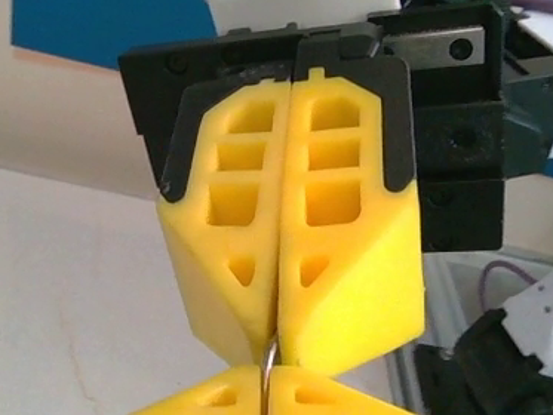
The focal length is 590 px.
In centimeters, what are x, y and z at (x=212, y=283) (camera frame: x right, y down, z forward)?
(-1.1, 1.3, 10.2)

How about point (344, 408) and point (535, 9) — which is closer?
point (344, 408)

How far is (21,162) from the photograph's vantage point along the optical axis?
750 millimetres

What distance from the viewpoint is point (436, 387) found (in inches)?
23.23

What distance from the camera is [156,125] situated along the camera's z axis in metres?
0.16

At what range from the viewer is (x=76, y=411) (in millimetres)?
483

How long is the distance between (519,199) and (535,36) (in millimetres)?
554

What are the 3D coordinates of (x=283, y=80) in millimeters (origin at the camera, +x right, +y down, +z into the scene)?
(2, -29, 134)

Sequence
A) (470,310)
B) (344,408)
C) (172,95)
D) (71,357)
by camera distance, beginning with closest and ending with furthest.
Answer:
1. (344,408)
2. (172,95)
3. (71,357)
4. (470,310)

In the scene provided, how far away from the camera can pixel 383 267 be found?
102 mm

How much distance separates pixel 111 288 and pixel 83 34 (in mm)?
287

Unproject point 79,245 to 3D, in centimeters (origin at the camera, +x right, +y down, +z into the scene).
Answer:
(-21.2, 4.0, 62.1)

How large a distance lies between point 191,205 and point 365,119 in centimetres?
3.9

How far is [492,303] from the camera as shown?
0.74 m

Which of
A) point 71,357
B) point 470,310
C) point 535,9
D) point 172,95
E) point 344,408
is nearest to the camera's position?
point 344,408

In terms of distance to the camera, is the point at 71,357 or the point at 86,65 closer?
the point at 71,357

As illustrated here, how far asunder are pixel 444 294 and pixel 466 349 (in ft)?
0.71

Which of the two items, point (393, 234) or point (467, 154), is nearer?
point (393, 234)

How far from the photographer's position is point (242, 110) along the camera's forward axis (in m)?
0.13

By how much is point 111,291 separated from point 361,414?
543mm

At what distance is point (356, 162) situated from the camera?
0.384ft

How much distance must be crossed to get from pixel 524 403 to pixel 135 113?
0.43 meters

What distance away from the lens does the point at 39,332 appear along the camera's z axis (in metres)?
0.53
